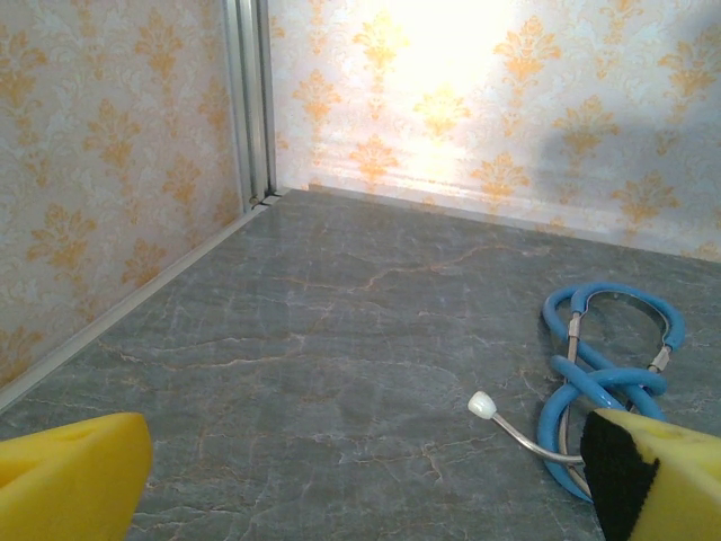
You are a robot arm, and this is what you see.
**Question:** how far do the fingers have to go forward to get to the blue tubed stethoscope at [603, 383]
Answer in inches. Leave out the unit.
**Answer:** 4.4

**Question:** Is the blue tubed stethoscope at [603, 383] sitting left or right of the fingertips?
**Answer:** right

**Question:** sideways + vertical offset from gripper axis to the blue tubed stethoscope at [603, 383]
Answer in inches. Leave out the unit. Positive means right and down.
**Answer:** [4.9, 3.1]

